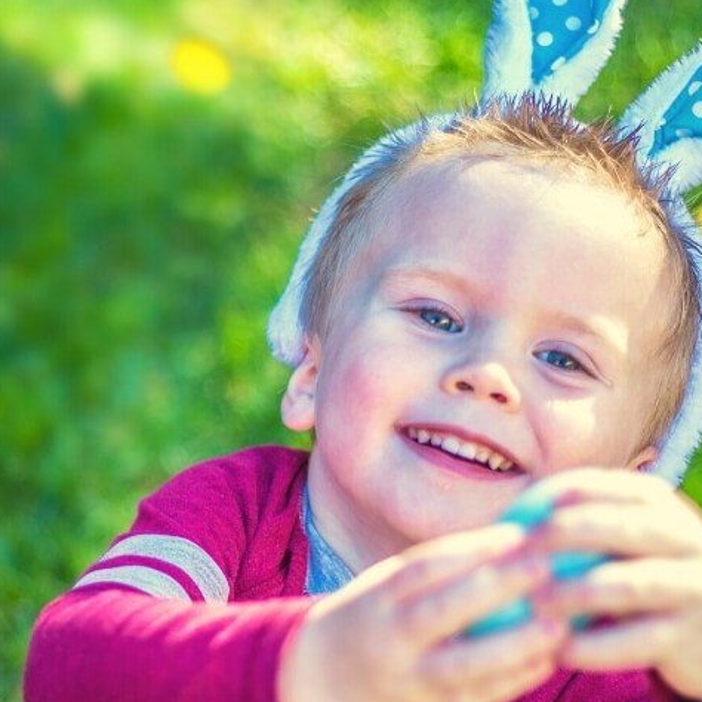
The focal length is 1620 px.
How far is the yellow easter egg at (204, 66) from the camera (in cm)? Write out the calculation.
Edge pixels: (171, 66), (230, 66)
True size: about 10.6 cm
Apparent size = 230 - 171 = 59 px
Distance = focal length * true size / apparent size = 1620 * 10.6 / 59 = 291.1 cm
